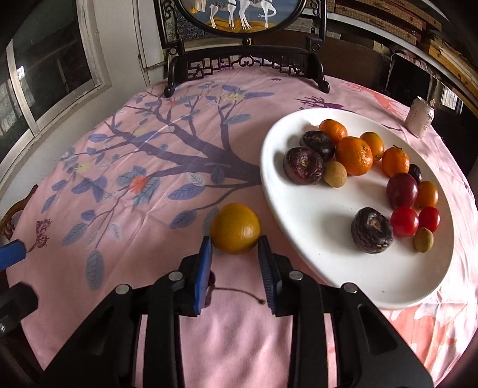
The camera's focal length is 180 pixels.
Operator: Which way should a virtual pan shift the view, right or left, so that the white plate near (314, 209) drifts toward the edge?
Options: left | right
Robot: left
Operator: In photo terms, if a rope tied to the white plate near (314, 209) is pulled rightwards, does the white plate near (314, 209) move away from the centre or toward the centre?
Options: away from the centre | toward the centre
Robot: away from the centre
